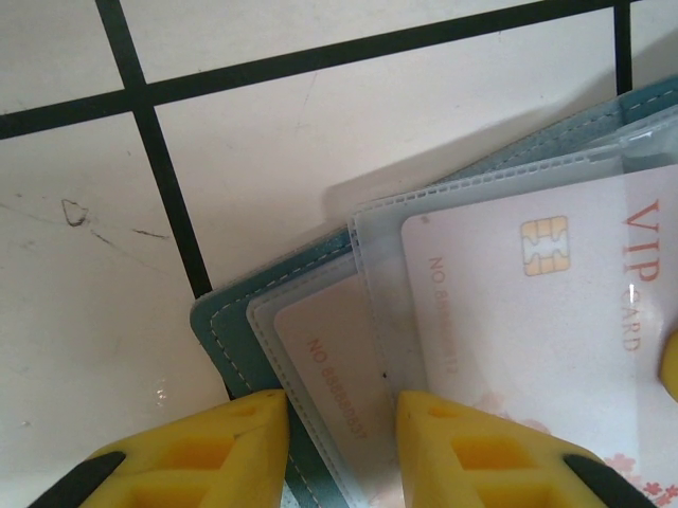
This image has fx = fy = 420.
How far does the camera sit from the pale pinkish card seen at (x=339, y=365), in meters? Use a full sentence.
From the lens, the pale pinkish card seen at (x=339, y=365) is about 0.087 m away.

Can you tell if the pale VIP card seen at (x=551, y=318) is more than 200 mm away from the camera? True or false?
False.

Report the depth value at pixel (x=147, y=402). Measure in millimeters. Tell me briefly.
The range from the camera to pixel (x=147, y=402) is 90 mm.

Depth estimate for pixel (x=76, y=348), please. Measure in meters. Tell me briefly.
Pixel (x=76, y=348) is at a depth of 0.085 m.

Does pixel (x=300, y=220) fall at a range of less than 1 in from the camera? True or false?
False.

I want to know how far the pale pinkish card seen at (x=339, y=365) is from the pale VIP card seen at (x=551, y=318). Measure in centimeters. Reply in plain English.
Straight-line distance, the pale pinkish card seen at (x=339, y=365) to the pale VIP card seen at (x=551, y=318): 4.5 cm.

